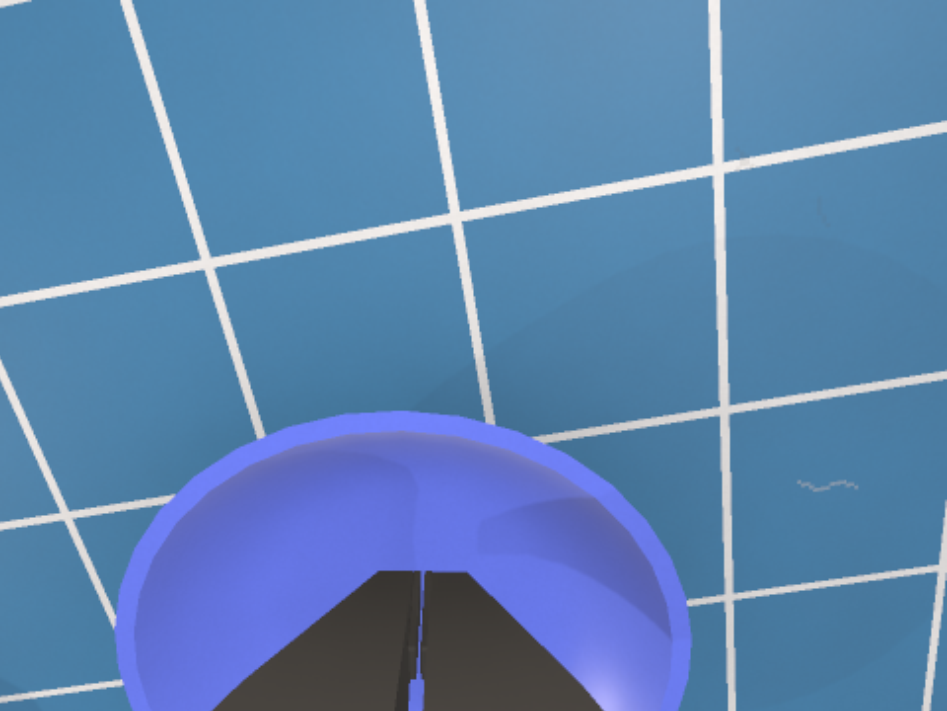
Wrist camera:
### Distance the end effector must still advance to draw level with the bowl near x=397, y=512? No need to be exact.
Approx. 6 millimetres.

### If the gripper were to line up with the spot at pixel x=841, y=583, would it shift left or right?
I'd say right.

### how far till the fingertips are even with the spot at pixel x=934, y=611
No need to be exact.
That'd be 11 millimetres.

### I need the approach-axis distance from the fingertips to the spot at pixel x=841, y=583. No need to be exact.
Around 11 millimetres forward.

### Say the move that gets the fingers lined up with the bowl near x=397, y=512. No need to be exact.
I'd say 5 millimetres to the left and 11 millimetres up.

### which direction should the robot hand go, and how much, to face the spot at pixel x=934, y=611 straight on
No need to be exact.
Needs 100 millimetres to the right and 14 millimetres down to point at the spot at pixel x=934, y=611.

